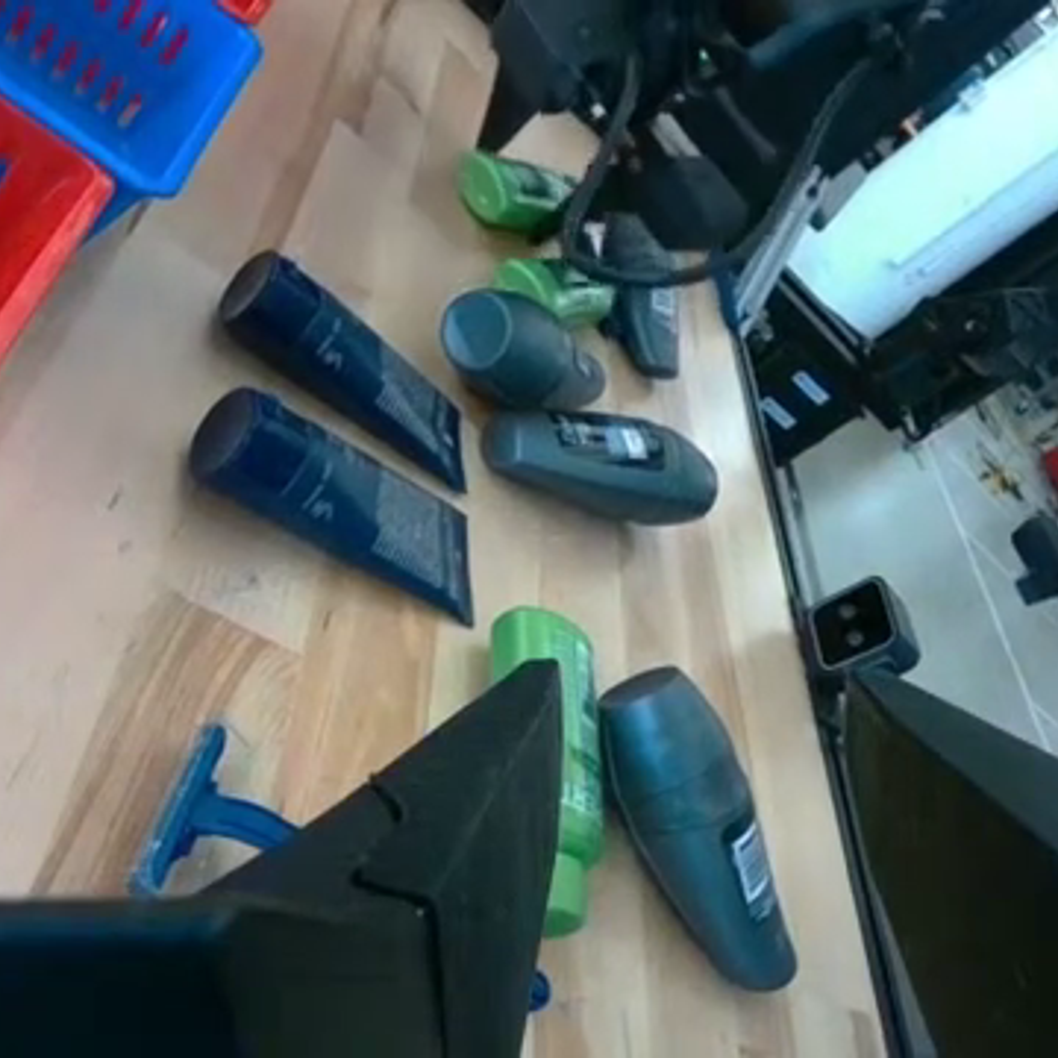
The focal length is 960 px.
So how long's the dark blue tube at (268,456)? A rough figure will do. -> Around 8 centimetres, longest side.
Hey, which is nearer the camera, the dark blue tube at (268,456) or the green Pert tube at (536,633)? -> Looks like the dark blue tube.
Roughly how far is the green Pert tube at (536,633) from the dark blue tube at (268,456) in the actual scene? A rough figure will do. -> Around 9 centimetres.
